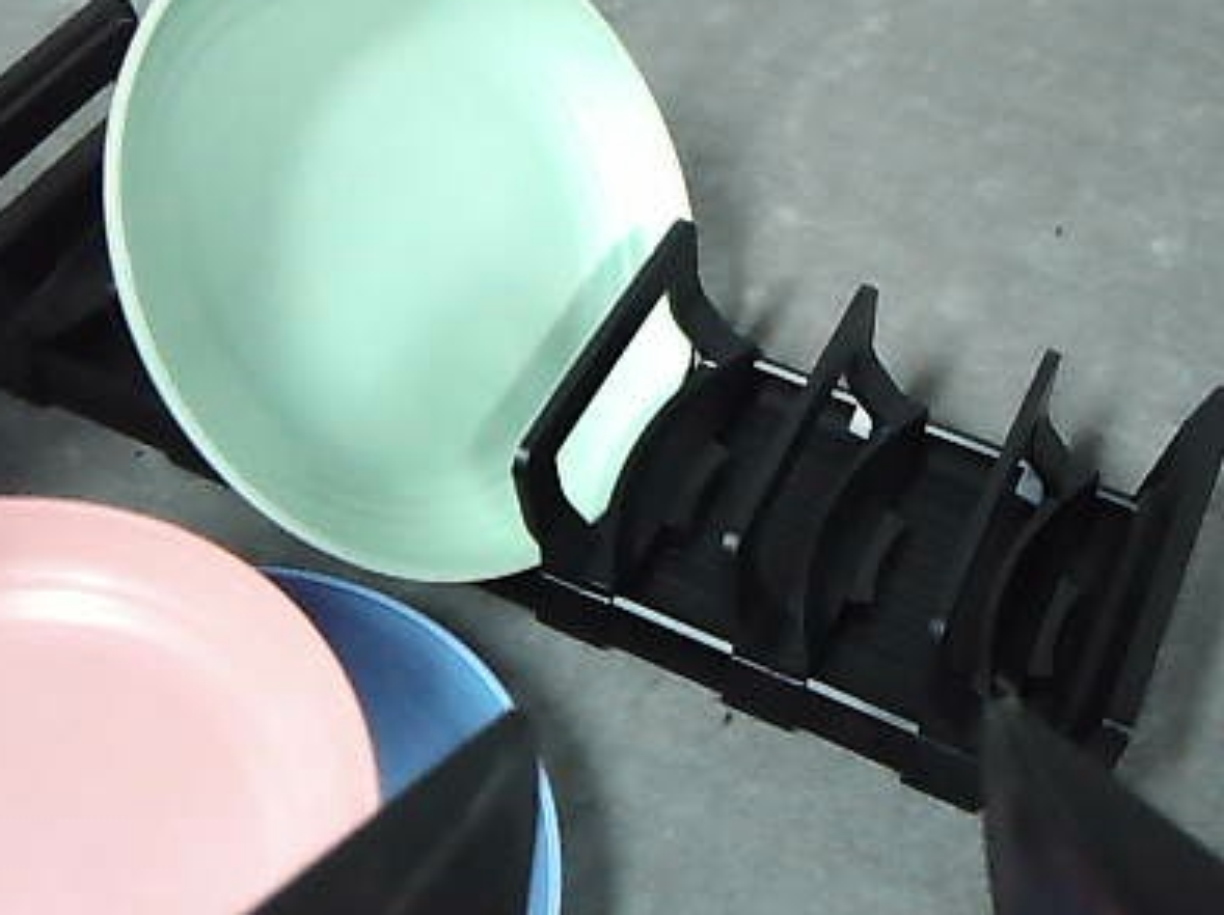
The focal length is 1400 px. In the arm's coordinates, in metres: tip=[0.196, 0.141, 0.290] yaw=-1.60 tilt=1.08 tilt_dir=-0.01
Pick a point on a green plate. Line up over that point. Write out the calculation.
Green plate: pixel (393, 172)
Spot straight below the gripper: below the picture
Error right in the picture ~ -0.115 m
Error up in the picture ~ 0.276 m
Picture right, in the arm's axes = (cos(yaw), sin(yaw)) = (cos(-1.60), sin(-1.60)) = (-0.029, -1.000)
Picture up, in the arm's axes = (-sin(yaw), cos(yaw)) = (1.000, -0.029)
Move = error right * picture right + error up * picture up = -0.115 * (-0.029, -1.000) + 0.276 * (1.000, -0.029) = (0.279, 0.107) m
New position = tip + move = (0.196, 0.141) + (0.279, 0.107) = (0.475, 0.248) m
Length of the move = sqrt(0.279**2 + 0.107**2) = 0.299 m
Lined up to begin with (within 0.02 m)? 0.299 >= 0.02, so no
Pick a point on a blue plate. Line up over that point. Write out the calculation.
Blue plate: pixel (428, 692)
Spot straight below the gripper: below the picture
Error right in the picture ~ -0.101 m
Error up in the picture ~ 0.145 m
Picture right, in the arm's axes = (cos(yaw), sin(yaw)) = (cos(-1.60), sin(-1.60)) = (-0.029, -1.000)
Picture up, in the arm's axes = (-sin(yaw), cos(yaw)) = (1.000, -0.029)
Move = error right * picture right + error up * picture up = -0.101 * (-0.029, -1.000) + 0.145 * (1.000, -0.029) = (0.148, 0.097) m
New position = tip + move = (0.196, 0.141) + (0.148, 0.097) = (0.344, 0.238) m
Length of the move = sqrt(0.148**2 + 0.097**2) = 0.177 m
Lined up to begin with (within 0.02 m)? 0.177 >= 0.02, so no
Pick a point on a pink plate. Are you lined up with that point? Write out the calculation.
Pink plate: pixel (48, 732)
Spot straight below the gripper: below the picture
Error right in the picture ~ -0.175 m
Error up in the picture ~ 0.105 m
Picture right, in the arm's axes = (cos(yaw), sin(yaw)) = (cos(-1.60), sin(-1.60)) = (-0.029, -1.000)
Picture up, in the arm's axes = (-sin(yaw), cos(yaw)) = (1.000, -0.029)
Move = error right * picture right + error up * picture up = -0.175 * (-0.029, -1.000) + 0.105 * (1.000, -0.029) = (0.110, 0.172) m
New position = tip + move = (0.196, 0.141) + (0.110, 0.172) = (0.306, 0.313) m
Length of the move = sqrt(0.110**2 + 0.172**2) = 0.204 m
Lined up (within 0.02 m)? 0.204 >= 0.02, so no
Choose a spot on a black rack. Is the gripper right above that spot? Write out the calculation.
Black rack: pixel (858, 567)
Spot straight below the gripper: below the picture
Error right in the picture ~ 0.023 m
Error up in the picture ~ 0.189 m
Picture right, in the arm's axes = (cos(yaw), sin(yaw)) = (cos(-1.60), sin(-1.60)) = (-0.029, -1.000)
Picture up, in the arm's axes = (-sin(yaw), cos(yaw)) = (1.000, -0.029)
Move = error right * picture right + error up * picture up = 0.023 * (-0.029, -1.000) + 0.189 * (1.000, -0.029) = (0.188, -0.028) m
New position = tip + move = (0.196, 0.141) + (0.188, -0.028) = (0.384, 0.113) m
Length of the move = sqrt(0.188**2 + (-0.028)**2) = 0.190 m
Lined up (within 0.02 m)? 0.190 >= 0.02, so no
